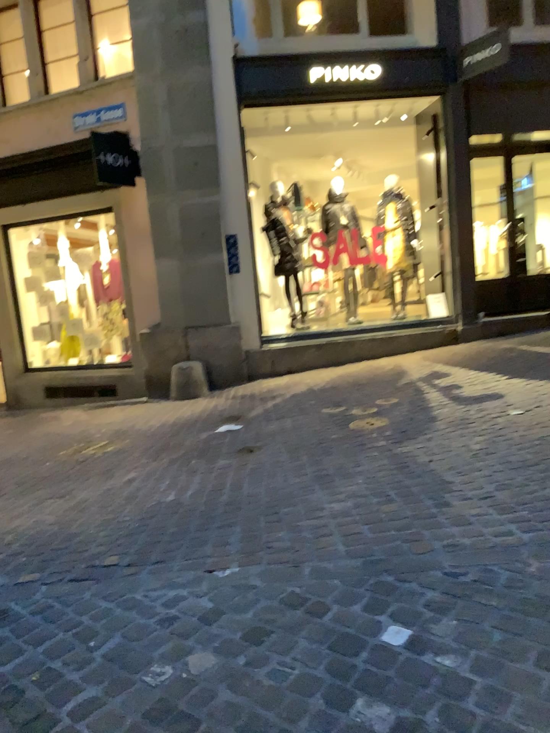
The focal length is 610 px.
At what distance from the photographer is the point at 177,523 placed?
2.99 m

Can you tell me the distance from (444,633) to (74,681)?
3.74 ft

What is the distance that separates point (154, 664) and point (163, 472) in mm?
2168

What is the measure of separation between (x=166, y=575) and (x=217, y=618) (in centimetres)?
42

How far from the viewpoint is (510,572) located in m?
2.11

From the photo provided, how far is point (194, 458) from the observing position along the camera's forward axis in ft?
14.1

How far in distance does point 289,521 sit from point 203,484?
3.08 ft

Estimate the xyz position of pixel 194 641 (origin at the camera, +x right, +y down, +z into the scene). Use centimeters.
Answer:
(-26, 92, 198)

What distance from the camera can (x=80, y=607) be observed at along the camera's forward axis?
2.28 meters

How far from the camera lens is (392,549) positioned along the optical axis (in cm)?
239

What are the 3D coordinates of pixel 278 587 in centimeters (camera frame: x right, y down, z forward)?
(2, 84, 224)

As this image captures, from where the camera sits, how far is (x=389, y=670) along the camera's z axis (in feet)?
5.65

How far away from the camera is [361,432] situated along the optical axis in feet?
14.0

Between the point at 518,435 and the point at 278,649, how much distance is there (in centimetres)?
232

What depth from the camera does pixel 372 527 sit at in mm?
2629

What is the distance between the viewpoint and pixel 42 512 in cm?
346

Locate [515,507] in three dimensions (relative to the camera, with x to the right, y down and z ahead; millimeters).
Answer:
(1048, 643, 2635)
